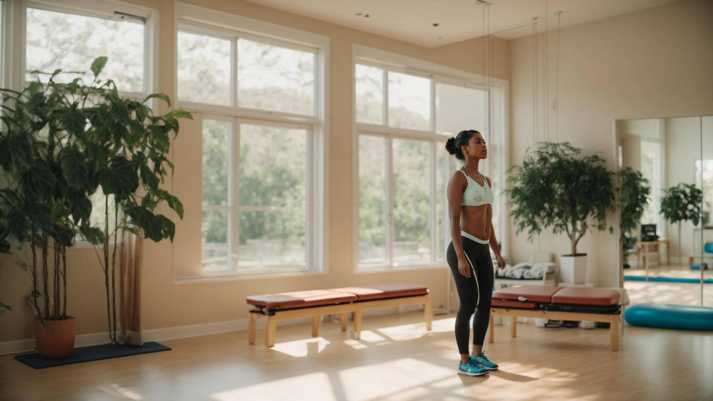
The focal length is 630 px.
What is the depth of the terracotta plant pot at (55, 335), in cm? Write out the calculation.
Endpoints: (54, 320), (54, 358)
Real span ≈ 27.9 cm
Span in pixels = 358 - 320 = 38 px
Distance from the camera = focal length * real span / span in pixels = 630 * 27.9 / 38 = 462.6 cm
